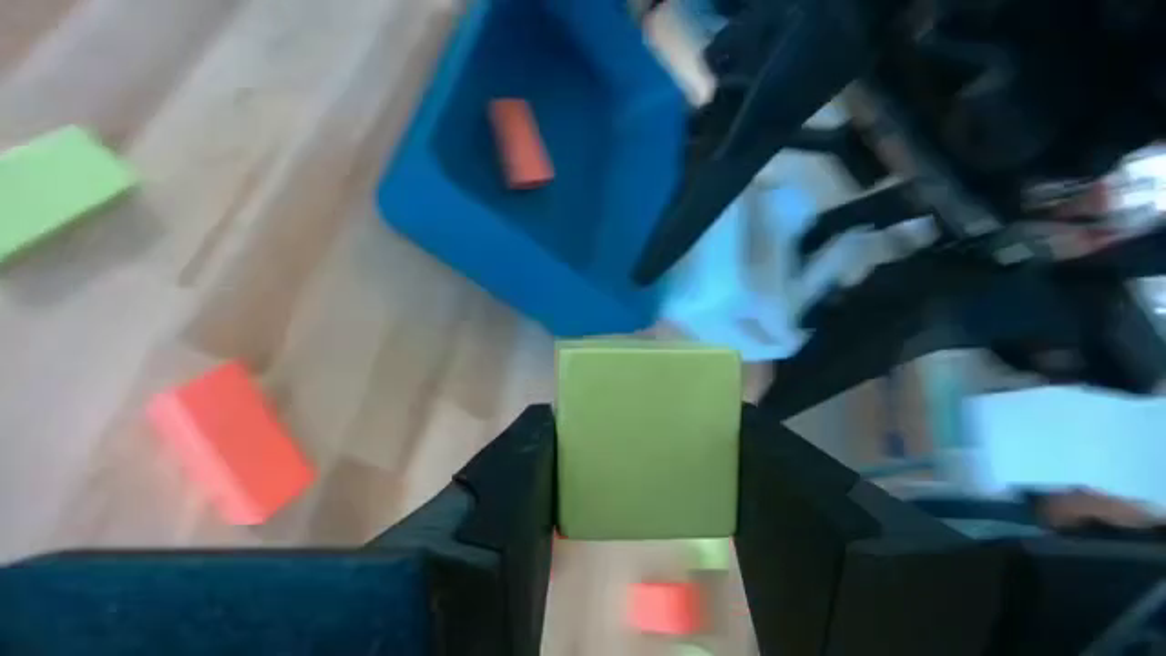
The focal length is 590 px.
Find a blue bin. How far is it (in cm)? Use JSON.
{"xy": [593, 73], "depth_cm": 49.8}
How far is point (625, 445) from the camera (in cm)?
9.2
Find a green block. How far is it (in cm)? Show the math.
Position in the image: (649, 392)
Edge pixels: (648, 341), (648, 538)
Size in the image = 538 − 341 = 197 px
Actual size ≈ 3.1 cm
Depth = focal length × actual size / size in the image = 590 × 3.1 / 197 = 9.3 cm
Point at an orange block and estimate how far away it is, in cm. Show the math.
Position in the image: (212, 416)
Edge pixels: (189, 383), (277, 506)
Size in the image = √((277 − 189)² + (506 − 383)²) = 151 px
Actual size ≈ 5.7 cm
Depth = focal length × actual size / size in the image = 590 × 5.7 / 151 = 22.3 cm
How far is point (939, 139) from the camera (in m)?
0.168
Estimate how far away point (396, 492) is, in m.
0.298
